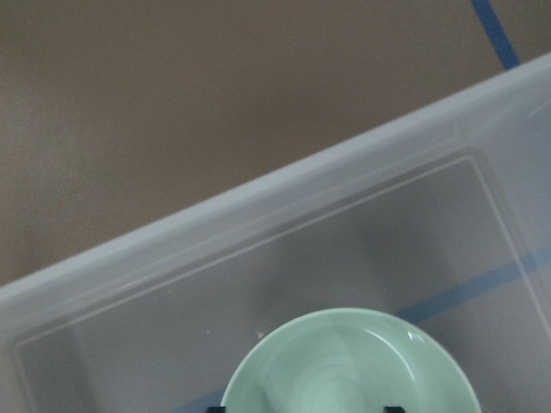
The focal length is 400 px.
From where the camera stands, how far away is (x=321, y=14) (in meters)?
0.24

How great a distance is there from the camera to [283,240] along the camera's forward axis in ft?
0.75

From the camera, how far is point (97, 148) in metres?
0.23

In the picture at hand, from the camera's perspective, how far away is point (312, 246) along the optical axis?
22.8cm

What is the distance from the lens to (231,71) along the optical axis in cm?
23.5

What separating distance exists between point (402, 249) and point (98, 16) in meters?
0.23

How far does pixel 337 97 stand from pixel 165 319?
0.527 ft

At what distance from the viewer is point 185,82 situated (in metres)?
0.24

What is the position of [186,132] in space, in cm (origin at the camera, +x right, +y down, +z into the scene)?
(-5.2, -4.5, 23.3)

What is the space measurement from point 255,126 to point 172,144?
0.162 ft

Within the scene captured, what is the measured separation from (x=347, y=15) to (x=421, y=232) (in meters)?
0.14

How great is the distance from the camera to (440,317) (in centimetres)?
22.1

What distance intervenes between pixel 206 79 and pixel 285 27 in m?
0.06

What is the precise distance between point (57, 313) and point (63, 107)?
12.1cm

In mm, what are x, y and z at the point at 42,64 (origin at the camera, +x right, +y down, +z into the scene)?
(-141, -87, 242)

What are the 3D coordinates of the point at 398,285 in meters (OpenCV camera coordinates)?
(0.068, 0.043, 0.224)

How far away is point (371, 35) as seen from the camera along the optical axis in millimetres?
234

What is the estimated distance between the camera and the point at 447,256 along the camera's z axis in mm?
225
